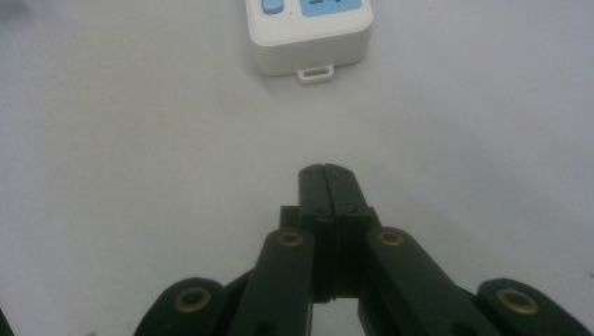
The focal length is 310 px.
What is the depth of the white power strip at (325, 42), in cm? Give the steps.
Physical size ≈ 6.5 cm
Edge pixels: (252, 42), (367, 42)
Size in pixels = 367 − 252 = 115 px
Depth = focal length × physical size / size in pixels = 310 × 6.5 / 115 = 17.5 cm
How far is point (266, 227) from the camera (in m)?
0.160
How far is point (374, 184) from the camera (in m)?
0.165
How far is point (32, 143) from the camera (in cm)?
18.6
